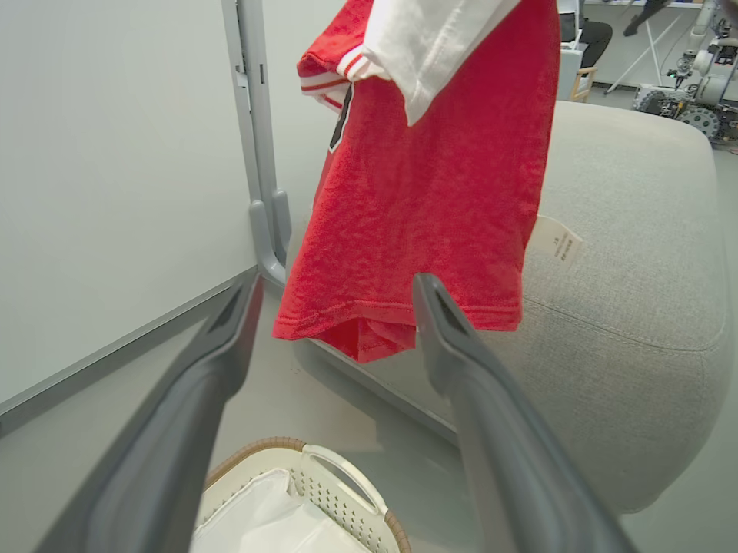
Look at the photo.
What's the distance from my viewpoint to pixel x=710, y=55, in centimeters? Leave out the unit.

229.0

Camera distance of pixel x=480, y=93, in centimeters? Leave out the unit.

24.8

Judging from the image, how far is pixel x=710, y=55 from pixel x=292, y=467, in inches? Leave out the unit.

124.5

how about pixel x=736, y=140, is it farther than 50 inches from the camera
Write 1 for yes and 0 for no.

1

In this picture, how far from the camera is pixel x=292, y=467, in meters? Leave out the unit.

0.485

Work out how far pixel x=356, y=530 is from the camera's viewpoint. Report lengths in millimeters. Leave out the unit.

454

